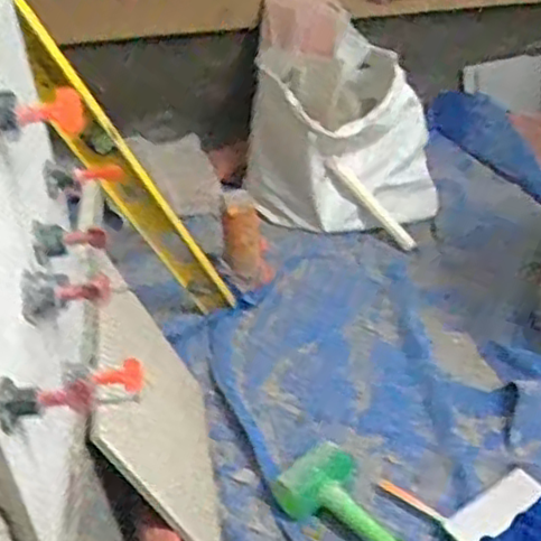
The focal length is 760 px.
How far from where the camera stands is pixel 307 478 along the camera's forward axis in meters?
0.99

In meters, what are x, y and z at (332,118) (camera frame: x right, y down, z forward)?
(0.119, -0.294, 1.460)

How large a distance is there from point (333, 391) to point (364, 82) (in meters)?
0.61

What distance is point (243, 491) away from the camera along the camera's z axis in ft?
3.38

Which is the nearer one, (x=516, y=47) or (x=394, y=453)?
(x=394, y=453)

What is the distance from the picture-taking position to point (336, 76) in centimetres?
143.0

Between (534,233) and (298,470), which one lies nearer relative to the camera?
(298,470)

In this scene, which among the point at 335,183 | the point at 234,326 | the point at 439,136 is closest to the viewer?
the point at 234,326

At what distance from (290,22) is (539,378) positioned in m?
0.77

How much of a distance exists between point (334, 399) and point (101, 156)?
496mm

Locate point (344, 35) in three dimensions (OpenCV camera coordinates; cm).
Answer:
(13.5, -42.9, 137.4)

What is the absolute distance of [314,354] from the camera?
1.23 metres

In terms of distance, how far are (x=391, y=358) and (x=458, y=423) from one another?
15.1 cm

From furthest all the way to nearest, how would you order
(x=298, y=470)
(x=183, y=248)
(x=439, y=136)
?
(x=439, y=136) → (x=183, y=248) → (x=298, y=470)

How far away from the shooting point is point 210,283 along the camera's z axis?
46.95 inches

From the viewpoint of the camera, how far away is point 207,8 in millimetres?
1492

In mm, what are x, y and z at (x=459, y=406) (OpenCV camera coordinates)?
(279, 200, 1127)

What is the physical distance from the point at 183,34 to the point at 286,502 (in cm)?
93.6

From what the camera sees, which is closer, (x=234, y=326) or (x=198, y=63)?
(x=234, y=326)

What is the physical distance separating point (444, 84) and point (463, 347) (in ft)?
2.74

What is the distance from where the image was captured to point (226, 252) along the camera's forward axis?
128.2cm

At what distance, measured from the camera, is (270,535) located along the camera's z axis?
0.99m

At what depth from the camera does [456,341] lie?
1212 millimetres
